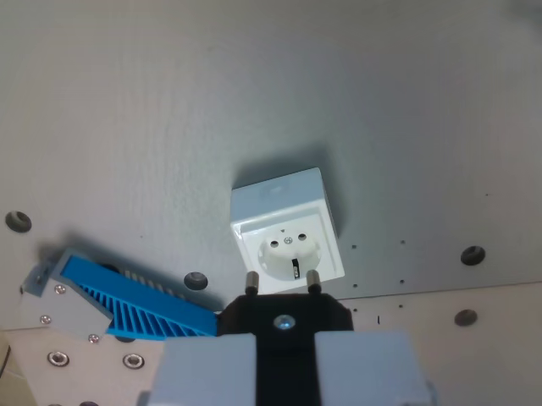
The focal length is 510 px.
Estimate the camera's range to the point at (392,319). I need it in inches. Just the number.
16.1
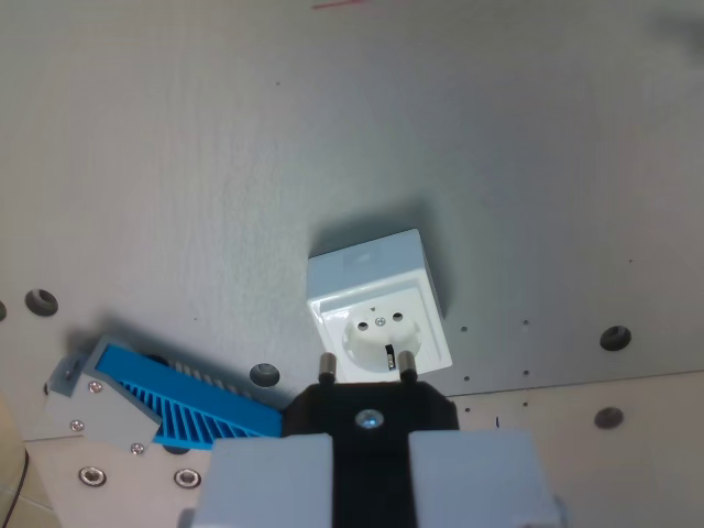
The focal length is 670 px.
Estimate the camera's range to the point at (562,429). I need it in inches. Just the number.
16.6
